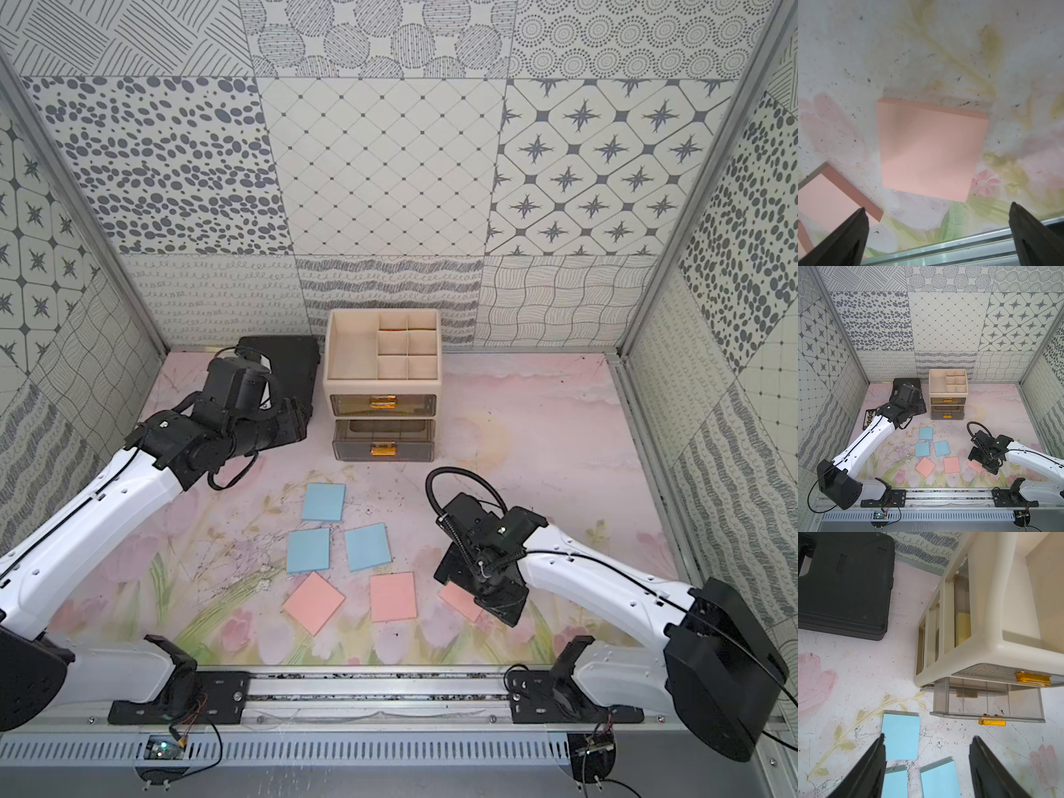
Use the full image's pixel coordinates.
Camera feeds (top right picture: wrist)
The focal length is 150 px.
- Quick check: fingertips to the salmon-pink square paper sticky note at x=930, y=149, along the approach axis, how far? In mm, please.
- 32mm
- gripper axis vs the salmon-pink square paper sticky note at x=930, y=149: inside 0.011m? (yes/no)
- No
